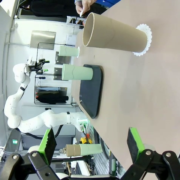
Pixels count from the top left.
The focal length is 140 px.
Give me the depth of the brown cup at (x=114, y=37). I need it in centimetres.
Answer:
29.5 cm
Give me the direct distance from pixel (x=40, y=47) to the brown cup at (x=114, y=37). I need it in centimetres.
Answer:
430.3 cm
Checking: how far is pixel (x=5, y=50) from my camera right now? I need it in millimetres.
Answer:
3459 mm
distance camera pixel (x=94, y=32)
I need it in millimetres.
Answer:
275 mm
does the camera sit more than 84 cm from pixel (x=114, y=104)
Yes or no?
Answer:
no
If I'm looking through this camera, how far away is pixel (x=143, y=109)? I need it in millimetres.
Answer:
340 mm
